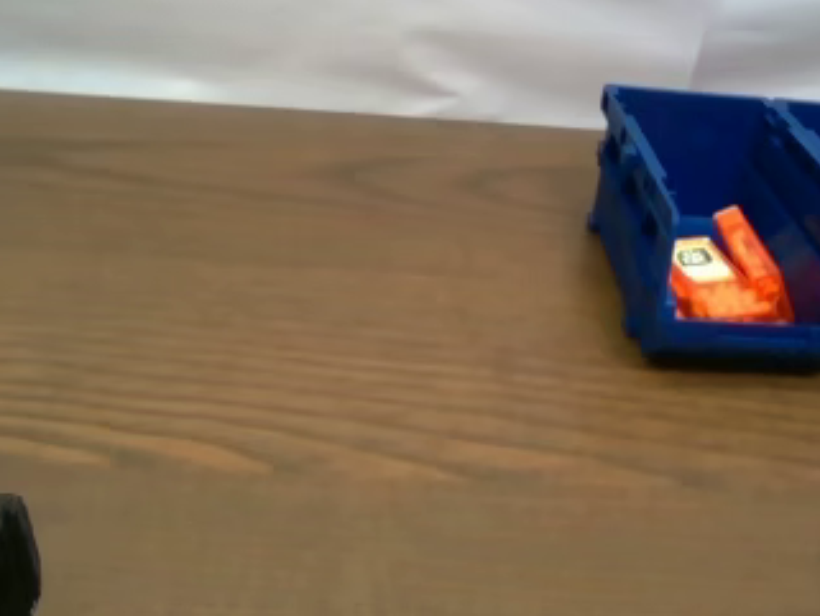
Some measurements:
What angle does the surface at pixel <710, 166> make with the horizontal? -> 86°
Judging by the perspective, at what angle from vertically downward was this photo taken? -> 54°
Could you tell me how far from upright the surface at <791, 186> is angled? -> 3°
